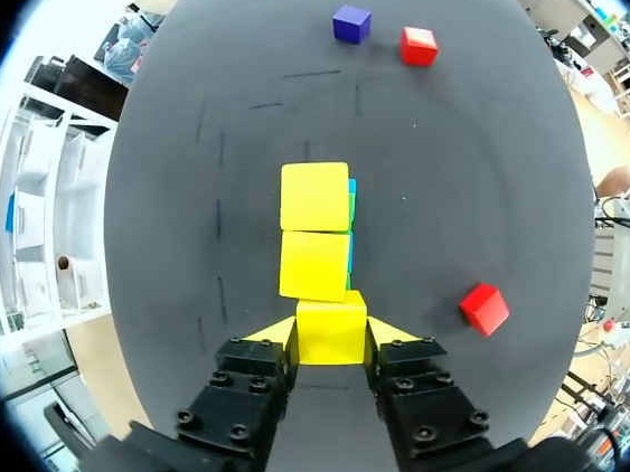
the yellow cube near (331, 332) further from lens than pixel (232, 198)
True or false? false
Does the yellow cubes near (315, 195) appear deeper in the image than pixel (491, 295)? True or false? false
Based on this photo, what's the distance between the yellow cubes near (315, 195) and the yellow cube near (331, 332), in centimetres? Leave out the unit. 6.3
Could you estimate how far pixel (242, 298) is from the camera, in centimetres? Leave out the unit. 20.3
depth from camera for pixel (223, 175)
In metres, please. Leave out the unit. 0.204
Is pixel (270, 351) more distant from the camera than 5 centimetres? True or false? true
